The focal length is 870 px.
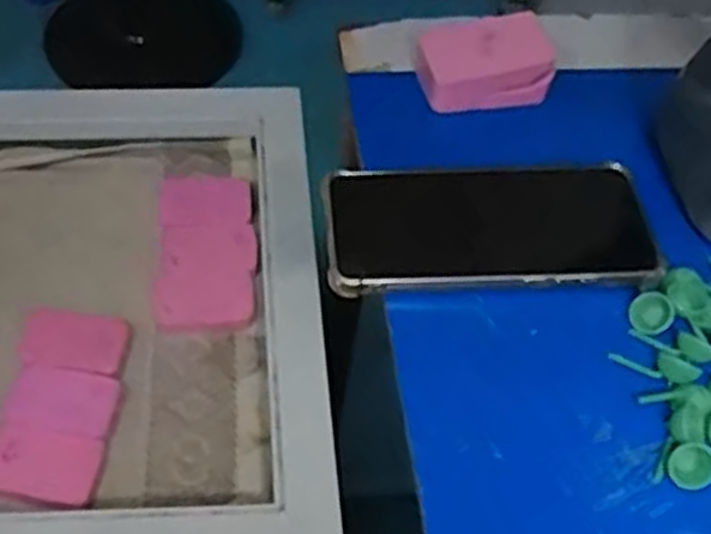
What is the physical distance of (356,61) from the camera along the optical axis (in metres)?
0.541

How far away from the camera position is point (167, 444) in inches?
22.44

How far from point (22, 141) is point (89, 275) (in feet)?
0.463

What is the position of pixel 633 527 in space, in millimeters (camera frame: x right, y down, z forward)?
(114, 107, 369)

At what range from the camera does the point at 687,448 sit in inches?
15.12

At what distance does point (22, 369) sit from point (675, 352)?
409 mm

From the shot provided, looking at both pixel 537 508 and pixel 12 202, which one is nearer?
pixel 537 508

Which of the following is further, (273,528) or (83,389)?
(83,389)

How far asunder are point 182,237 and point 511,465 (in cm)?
36.5

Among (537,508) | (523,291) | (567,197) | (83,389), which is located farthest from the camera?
(83,389)

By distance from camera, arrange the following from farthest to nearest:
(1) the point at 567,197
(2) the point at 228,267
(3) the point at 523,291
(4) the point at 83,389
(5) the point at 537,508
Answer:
1. (2) the point at 228,267
2. (4) the point at 83,389
3. (1) the point at 567,197
4. (3) the point at 523,291
5. (5) the point at 537,508

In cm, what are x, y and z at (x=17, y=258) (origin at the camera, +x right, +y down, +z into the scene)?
(-26.6, -0.7, 66.7)

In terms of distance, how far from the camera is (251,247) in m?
0.667

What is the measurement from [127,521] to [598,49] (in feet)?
1.394

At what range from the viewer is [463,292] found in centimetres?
43.5

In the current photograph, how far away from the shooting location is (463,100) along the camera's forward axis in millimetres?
516

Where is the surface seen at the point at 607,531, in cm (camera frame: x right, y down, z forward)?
(10.3, 10.9, 36.7)

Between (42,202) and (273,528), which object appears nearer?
(273,528)

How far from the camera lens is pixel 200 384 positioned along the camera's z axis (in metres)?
0.602

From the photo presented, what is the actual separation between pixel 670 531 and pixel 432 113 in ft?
0.871

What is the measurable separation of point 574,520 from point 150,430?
30.8 centimetres

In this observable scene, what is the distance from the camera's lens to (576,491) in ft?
1.232

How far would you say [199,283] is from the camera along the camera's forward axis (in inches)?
25.36
